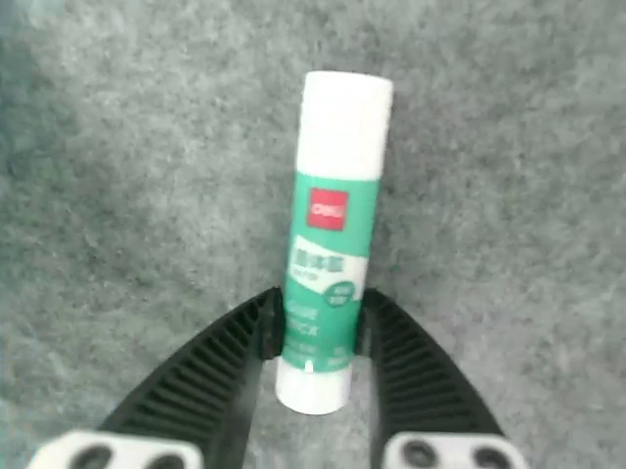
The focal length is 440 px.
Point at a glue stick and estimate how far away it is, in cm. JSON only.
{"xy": [346, 106], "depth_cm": 9.6}
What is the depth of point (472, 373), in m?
0.129
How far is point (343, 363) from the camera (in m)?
0.113
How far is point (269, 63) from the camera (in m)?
0.117
